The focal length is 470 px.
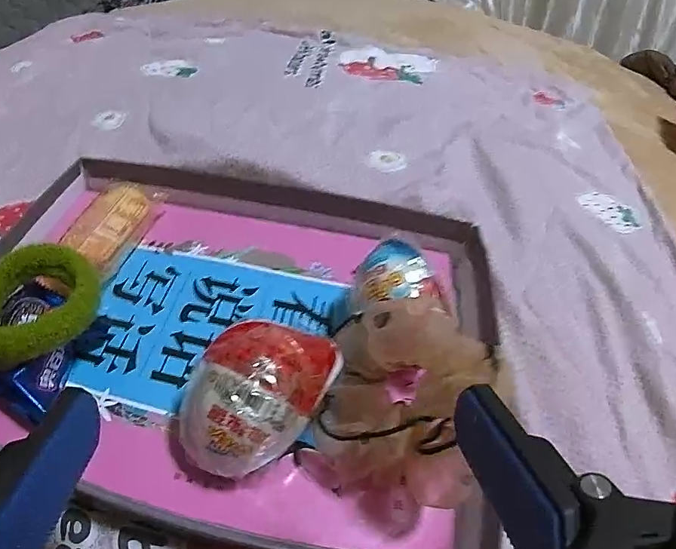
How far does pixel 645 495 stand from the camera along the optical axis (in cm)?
20.0

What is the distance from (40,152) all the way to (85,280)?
22.6cm

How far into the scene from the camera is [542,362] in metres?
0.267

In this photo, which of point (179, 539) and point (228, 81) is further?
point (228, 81)

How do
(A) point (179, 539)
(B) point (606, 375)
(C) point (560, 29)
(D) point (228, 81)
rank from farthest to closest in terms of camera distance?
(C) point (560, 29), (D) point (228, 81), (B) point (606, 375), (A) point (179, 539)

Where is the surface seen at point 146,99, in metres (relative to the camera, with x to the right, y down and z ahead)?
(-0.200, -0.187, 0.437)

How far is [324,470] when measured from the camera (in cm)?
20.4

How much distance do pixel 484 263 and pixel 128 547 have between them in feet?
0.839

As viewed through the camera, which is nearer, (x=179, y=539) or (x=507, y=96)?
(x=179, y=539)

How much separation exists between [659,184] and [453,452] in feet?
1.850

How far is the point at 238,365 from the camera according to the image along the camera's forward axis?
18.2cm

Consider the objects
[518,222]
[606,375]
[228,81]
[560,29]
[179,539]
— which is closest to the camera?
[179,539]

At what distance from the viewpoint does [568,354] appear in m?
0.274

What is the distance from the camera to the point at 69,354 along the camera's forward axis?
213 mm

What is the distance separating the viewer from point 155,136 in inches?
15.07

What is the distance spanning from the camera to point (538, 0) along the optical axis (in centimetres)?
195.6

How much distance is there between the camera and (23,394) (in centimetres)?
18.1

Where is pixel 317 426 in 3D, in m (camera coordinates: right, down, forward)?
(-0.008, 0.069, 0.201)

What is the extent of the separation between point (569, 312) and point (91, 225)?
1.082ft

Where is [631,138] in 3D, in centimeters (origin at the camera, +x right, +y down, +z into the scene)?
(48.6, -21.3, 62.4)

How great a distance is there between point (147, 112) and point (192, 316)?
26.6cm

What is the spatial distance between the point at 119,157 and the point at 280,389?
28.2 centimetres

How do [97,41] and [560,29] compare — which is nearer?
[97,41]
